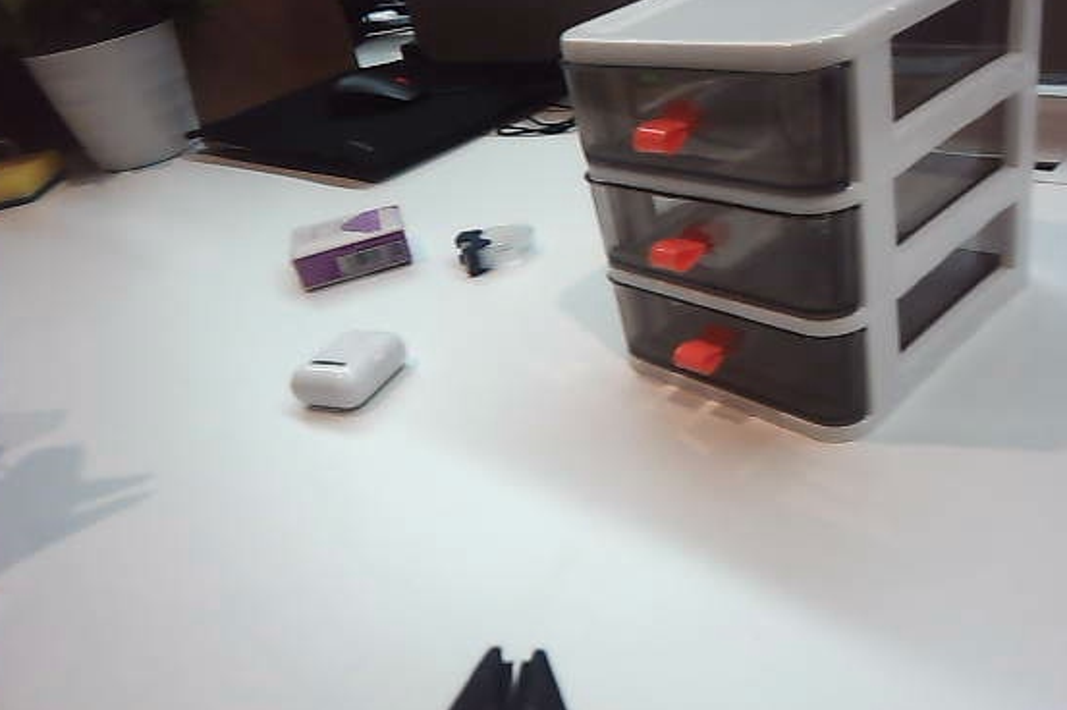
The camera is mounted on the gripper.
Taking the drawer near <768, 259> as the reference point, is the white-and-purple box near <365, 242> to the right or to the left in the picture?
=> left
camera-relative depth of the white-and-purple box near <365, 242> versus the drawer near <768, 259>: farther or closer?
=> farther
